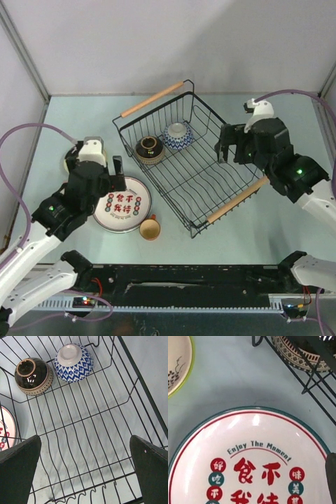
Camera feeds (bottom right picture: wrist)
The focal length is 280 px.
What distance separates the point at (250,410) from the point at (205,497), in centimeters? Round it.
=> approx. 11 cm
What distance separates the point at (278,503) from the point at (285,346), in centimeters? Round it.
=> approx. 19 cm
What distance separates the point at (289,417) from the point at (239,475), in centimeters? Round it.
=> approx. 9 cm
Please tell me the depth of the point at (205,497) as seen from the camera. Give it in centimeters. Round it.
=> approx. 32 cm
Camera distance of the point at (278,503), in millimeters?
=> approx. 324 mm
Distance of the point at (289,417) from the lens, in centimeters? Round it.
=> approx. 33 cm
